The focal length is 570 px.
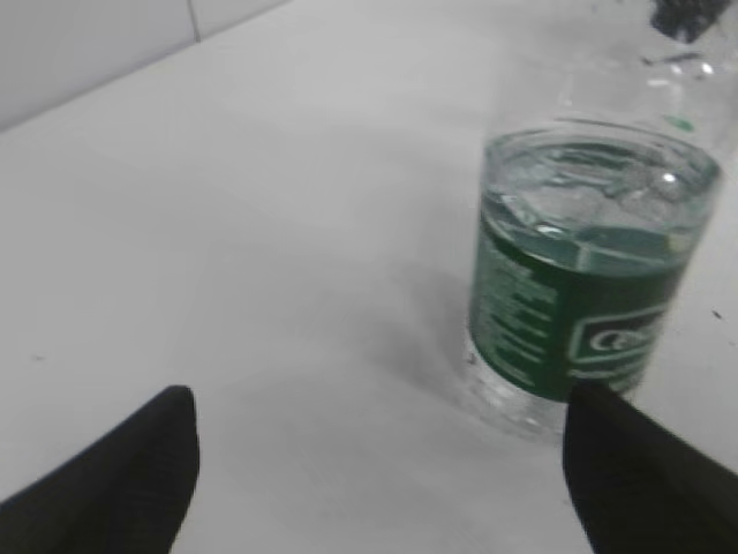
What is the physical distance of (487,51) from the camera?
0.441 metres

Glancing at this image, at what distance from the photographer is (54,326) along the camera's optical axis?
9.44 inches

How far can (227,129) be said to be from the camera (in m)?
0.362

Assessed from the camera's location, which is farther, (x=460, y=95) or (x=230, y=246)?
(x=460, y=95)

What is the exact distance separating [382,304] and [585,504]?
0.463ft

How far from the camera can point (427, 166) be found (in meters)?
0.319

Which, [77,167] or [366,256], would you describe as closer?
[366,256]

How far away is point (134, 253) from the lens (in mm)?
274

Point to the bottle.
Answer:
(577, 277)

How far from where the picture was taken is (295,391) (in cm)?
21.4

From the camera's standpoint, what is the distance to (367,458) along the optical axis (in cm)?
19.2

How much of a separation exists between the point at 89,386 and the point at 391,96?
0.865 ft

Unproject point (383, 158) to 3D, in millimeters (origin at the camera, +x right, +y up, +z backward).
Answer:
(8, 58, -328)

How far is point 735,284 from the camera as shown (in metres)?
0.246

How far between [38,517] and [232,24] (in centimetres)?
51.2

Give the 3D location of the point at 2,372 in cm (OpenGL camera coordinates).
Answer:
(-14.2, -4.4, -22.3)

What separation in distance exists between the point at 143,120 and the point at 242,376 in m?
0.225

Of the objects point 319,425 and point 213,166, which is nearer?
point 319,425
